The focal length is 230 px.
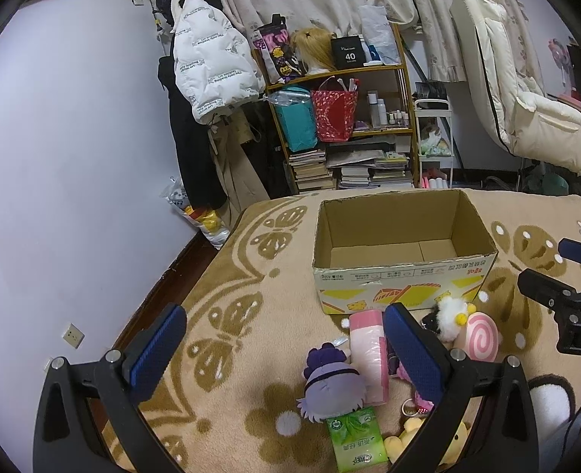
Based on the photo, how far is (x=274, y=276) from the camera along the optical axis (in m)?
0.433

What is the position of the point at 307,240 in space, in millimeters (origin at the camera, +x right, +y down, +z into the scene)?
(35, 8, 497)

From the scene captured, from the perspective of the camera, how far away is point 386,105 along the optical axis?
1.077 meters

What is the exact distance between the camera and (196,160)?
1.010m

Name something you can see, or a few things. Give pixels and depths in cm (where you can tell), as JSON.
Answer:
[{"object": "pink tissue roll", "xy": [368, 354], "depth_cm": 26.1}, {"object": "shelf", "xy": [382, 132], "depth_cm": 100.6}, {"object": "lilac wall", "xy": [80, 160]}, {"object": "green tissue pack", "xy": [355, 439]}, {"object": "purple-haired plush doll", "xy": [332, 388], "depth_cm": 21.0}, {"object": "pink swirl plush", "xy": [478, 337]}]

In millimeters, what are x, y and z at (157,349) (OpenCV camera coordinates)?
(-50, 42, 70)

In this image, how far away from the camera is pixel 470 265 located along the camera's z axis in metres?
0.219

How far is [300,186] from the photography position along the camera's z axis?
126.9 centimetres

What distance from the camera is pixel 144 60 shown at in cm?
83.5

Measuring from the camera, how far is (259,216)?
664 millimetres

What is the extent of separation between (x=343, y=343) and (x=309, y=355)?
53 mm

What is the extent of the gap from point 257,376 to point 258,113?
1271 millimetres

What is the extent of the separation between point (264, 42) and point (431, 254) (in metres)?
1.063

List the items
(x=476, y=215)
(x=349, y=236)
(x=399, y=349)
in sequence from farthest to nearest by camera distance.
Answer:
(x=349, y=236) > (x=476, y=215) > (x=399, y=349)

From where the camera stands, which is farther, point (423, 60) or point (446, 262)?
point (423, 60)

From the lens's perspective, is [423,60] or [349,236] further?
[423,60]

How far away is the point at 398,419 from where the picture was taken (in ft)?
0.628

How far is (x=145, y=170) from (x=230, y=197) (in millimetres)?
492
